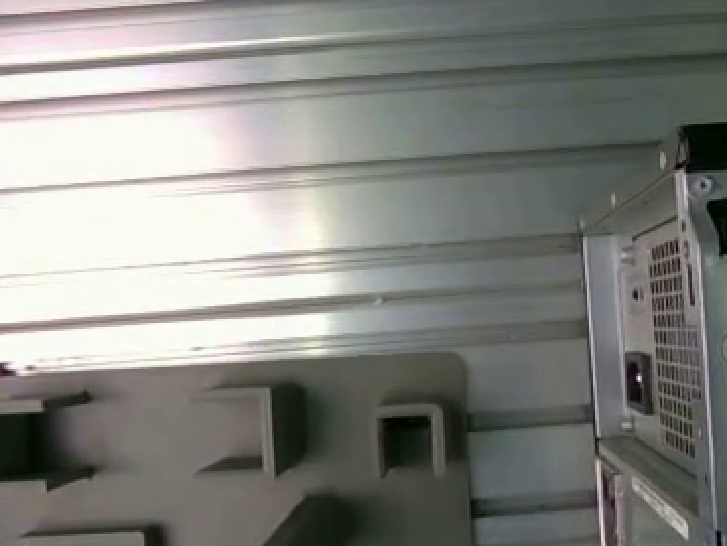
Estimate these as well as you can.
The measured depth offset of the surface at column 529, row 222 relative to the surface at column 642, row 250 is 6.3 cm.
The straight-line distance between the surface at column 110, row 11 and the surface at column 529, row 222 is 21.6 cm.
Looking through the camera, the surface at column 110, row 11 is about 39.7 cm away.
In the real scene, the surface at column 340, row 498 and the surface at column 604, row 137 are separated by 20.5 cm, point to point.
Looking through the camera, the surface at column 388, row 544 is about 36.0 cm away.
